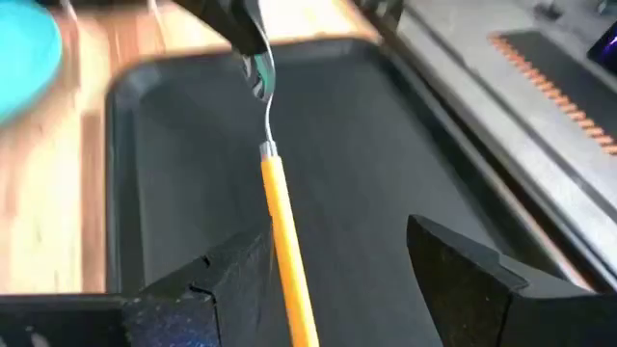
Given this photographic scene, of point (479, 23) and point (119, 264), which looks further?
point (479, 23)

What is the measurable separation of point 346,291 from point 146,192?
203 mm

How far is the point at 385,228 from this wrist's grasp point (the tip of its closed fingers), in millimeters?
199

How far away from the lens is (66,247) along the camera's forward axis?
256 millimetres

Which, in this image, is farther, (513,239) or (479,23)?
(479,23)

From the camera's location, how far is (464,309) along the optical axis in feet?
0.240

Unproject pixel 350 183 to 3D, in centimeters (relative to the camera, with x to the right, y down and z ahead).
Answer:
(3.7, 1.1, 32.2)

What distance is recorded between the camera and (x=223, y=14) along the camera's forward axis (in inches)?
6.80

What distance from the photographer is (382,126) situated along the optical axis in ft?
1.225

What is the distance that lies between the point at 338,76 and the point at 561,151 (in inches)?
69.25

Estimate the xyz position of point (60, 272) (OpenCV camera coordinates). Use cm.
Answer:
(-20.1, 7.9, 24.5)

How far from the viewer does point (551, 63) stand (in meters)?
2.122

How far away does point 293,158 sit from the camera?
33.3 centimetres

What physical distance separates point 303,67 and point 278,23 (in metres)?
0.110

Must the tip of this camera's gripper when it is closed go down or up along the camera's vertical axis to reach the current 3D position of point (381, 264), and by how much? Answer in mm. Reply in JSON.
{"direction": "down", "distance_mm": 62}

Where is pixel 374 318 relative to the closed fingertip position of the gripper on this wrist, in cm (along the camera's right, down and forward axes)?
(3.8, 9.8, 14.1)

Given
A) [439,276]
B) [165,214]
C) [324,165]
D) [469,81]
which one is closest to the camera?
[439,276]

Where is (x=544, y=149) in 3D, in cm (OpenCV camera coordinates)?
(120.5, -12.2, 163.1)

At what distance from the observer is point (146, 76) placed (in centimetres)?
35.7

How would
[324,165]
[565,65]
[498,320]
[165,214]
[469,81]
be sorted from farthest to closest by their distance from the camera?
[565,65] → [469,81] → [324,165] → [165,214] → [498,320]

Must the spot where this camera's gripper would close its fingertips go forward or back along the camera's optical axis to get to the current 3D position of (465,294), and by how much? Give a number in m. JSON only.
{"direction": "back", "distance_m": 0.036}

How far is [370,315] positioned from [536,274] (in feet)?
0.680

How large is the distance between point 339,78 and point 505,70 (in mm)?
2072

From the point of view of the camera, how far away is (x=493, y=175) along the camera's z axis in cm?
33.2

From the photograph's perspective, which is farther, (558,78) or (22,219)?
(558,78)

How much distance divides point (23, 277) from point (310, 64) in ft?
1.206

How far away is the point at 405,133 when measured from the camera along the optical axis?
371mm
